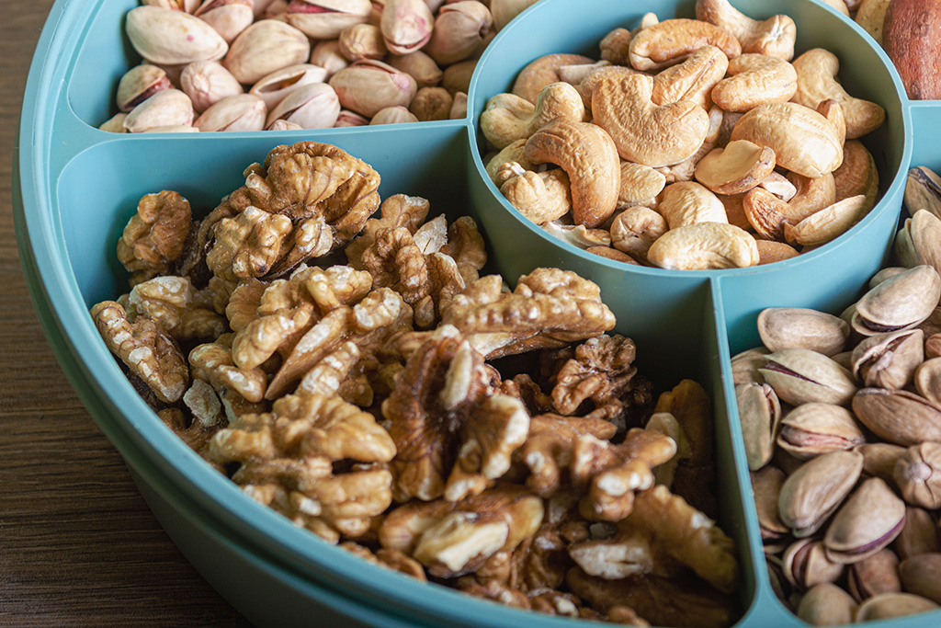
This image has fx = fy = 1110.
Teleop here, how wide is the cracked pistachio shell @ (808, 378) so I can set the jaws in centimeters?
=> 1.1 centimeters
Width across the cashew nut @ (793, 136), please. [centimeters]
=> 1.4 centimeters
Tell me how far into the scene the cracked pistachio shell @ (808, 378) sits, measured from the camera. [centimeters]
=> 22.2 centimeters
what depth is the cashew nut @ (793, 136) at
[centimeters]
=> 24.5 centimeters
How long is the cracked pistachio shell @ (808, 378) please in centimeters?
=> 2.0 centimeters
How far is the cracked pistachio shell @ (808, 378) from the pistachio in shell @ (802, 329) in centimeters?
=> 1.3 centimeters
